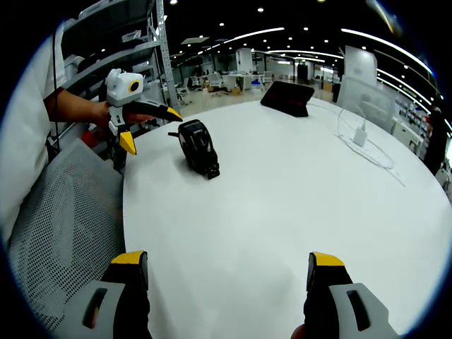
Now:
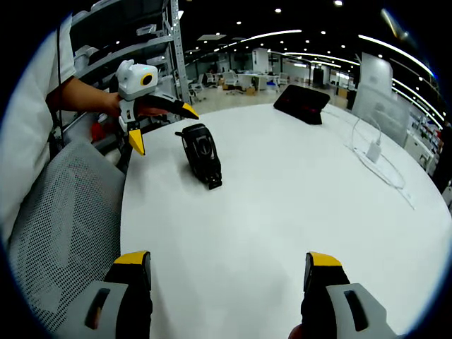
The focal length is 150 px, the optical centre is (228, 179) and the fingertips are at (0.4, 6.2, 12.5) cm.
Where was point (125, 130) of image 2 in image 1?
[116, 133]
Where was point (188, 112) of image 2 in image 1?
[174, 116]
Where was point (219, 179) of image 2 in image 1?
[217, 169]
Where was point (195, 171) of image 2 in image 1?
[193, 163]
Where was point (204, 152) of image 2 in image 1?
[202, 144]
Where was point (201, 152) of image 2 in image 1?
[199, 144]
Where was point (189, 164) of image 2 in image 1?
[186, 159]
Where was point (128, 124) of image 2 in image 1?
[119, 127]
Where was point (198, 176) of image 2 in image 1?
[196, 169]
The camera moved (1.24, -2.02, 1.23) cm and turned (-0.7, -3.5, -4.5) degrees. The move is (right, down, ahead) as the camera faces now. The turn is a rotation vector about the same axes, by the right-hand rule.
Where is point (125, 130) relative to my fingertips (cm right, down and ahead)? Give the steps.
In image 1: (116, 133)
Lens distortion: too large to triangulate
Depth ≈ 21.4 cm
Right of the camera ≈ -18.7 cm
Down from the camera ≈ -9.0 cm
Offset = (right, down, depth) - fingertips = (-18.7, -9.0, 21.4) - (0.4, 6.2, 12.5) = (-19.1, -15.2, 8.9) cm
Is that point where the fingertips would close? no
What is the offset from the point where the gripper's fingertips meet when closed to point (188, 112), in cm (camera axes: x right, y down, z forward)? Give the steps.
In image 1: (174, 116)
Lens distortion: too large to triangulate
Depth ≈ 27.7 cm
Right of the camera ≈ -8.1 cm
Down from the camera ≈ -13.8 cm
Offset = (right, down, depth) - fingertips = (-8.1, -13.8, 27.7) - (0.4, 6.2, 12.5) = (-8.5, -20.0, 15.2) cm
Is that point where the fingertips would close? no
